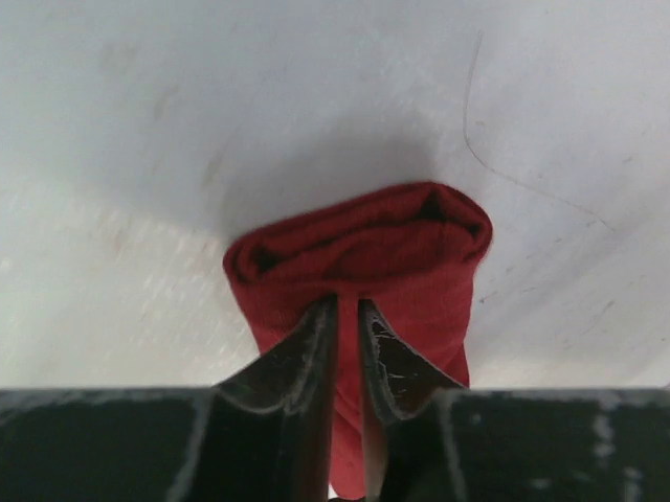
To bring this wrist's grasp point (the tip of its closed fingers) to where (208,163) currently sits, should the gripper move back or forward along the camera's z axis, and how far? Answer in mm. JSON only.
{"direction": "back", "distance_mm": 37}

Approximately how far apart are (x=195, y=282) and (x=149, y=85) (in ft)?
0.209

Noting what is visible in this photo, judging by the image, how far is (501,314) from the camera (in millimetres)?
252

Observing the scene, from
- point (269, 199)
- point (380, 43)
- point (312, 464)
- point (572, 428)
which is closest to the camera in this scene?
point (572, 428)

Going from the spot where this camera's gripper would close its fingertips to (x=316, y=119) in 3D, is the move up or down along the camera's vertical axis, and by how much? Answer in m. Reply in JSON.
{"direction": "up", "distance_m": 0.052}

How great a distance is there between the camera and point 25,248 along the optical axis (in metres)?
0.109

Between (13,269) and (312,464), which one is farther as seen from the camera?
(13,269)

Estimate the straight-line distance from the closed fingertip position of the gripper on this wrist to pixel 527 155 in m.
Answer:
0.085

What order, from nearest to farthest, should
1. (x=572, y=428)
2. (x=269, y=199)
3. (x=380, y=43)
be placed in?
(x=572, y=428) < (x=380, y=43) < (x=269, y=199)

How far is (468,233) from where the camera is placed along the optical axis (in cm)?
15.3

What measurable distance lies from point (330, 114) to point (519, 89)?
6.2cm

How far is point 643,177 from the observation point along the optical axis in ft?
0.671

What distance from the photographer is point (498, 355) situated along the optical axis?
0.978 feet

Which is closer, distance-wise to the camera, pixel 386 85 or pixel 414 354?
pixel 414 354

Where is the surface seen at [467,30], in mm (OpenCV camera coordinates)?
(34, -56, 114)

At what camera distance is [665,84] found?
0.161 metres

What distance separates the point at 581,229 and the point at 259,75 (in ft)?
0.599

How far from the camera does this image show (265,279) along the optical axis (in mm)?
138

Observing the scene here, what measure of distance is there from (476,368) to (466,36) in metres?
0.238

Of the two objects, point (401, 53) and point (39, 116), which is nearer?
point (39, 116)

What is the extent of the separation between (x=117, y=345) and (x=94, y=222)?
0.172 ft

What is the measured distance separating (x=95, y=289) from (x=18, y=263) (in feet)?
0.066

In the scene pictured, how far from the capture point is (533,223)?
0.638 ft

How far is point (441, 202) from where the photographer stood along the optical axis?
0.486 ft

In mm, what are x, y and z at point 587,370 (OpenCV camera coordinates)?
(252, 119, 437)

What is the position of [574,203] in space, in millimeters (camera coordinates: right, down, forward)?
(106, -21, 196)

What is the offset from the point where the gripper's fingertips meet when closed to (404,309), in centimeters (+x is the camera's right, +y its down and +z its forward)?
(2.3, 0.3, 1.6)
